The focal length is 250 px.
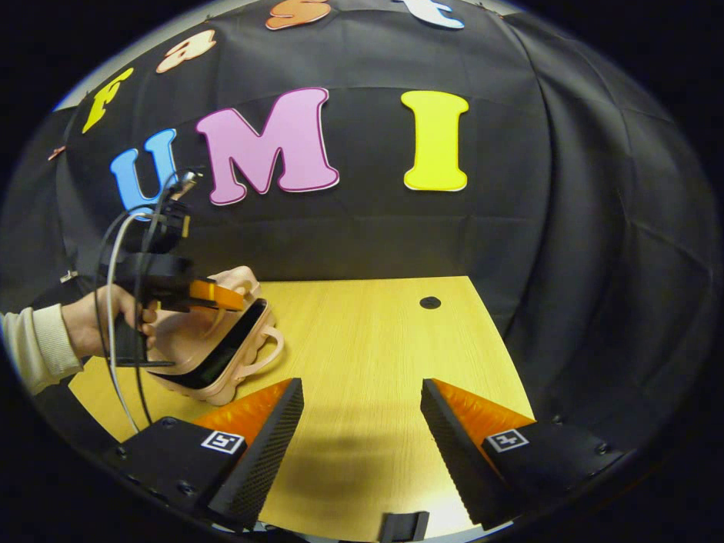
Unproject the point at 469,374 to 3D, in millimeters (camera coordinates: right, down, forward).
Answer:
(201, 215, 389)

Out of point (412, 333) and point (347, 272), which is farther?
point (347, 272)

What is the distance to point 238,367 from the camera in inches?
15.49

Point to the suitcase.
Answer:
(211, 350)

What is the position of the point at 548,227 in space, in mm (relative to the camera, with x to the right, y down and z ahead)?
(578, -159, 595)

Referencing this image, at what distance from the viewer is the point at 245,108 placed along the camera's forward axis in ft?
1.450

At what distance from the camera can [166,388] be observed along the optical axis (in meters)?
0.358

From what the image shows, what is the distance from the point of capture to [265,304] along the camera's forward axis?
550mm

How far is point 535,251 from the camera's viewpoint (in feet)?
2.158

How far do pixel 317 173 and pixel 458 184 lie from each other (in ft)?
1.173

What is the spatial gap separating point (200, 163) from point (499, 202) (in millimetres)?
844

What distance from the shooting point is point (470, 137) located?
49.6 centimetres

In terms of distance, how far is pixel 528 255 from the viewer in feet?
2.194

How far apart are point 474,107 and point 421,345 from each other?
0.675 meters

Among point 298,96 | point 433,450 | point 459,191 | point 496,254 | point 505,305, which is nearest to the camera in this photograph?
point 433,450

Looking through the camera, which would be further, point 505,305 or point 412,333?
point 505,305

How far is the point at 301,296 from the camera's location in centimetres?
72.6

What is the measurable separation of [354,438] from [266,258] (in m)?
0.620
